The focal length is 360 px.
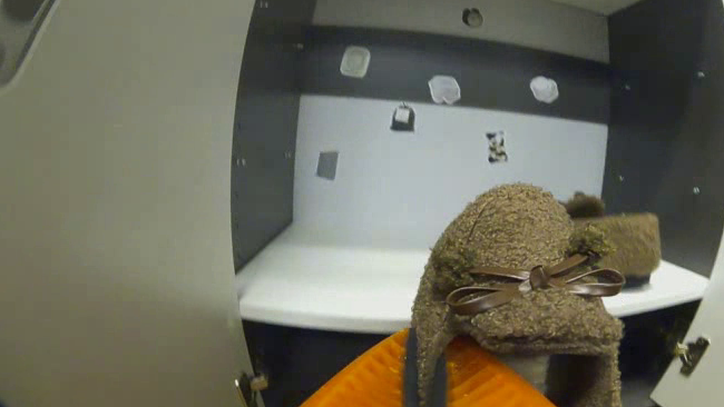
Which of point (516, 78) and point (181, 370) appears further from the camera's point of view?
point (516, 78)

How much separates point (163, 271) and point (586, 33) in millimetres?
618

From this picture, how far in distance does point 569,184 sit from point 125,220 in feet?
1.806

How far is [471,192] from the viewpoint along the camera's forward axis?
0.490 metres

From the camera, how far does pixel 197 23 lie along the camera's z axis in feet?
0.466

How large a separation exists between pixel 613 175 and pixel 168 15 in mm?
569

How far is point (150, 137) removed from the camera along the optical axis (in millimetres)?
131

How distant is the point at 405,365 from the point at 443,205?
404mm

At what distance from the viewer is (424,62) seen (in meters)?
0.444

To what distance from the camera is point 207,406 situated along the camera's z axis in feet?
0.565

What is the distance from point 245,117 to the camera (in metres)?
0.281

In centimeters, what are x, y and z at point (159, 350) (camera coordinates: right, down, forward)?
(-10.0, 8.1, 13.7)

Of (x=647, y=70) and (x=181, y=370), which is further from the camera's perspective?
(x=647, y=70)

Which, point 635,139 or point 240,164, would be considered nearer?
point 240,164

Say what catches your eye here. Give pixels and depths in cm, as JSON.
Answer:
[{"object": "brown fuzzy slipper", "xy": [520, 279], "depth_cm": 12.4}]

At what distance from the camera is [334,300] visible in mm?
268

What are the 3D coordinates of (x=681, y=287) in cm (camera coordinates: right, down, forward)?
(31.0, 10.9, 24.1)

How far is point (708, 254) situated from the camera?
0.775ft
